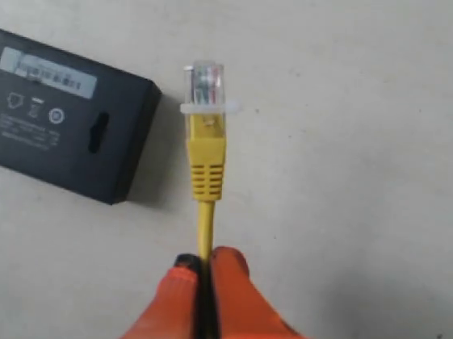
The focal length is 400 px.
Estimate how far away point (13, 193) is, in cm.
18.4
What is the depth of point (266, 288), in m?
0.18
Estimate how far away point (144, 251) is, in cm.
18.1
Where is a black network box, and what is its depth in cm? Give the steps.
Pixel: (48, 109)
Opposite edges: (23, 174), (65, 51)
Size in pixels = sqrt((65 - 23)^2 + (174 - 51)^2) = 130 px
Physical size ≈ 5.2 cm
Depth = focal length * physical size / size in pixels = 400 * 5.2 / 130 = 16.0 cm
